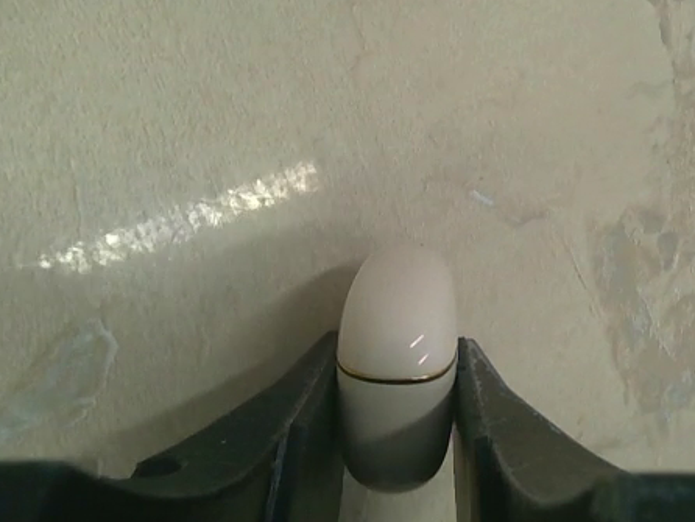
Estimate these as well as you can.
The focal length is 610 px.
Prompt: fingertips—the white pod at column 398, row 342 distance? Use metres.
Response: 0.034 meters.

